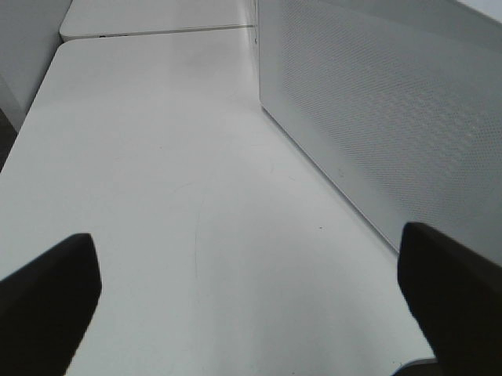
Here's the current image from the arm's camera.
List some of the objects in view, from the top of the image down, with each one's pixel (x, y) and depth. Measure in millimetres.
gray metal panel: [30, 38], 604 mm
gray metal panel: [398, 102], 309 mm

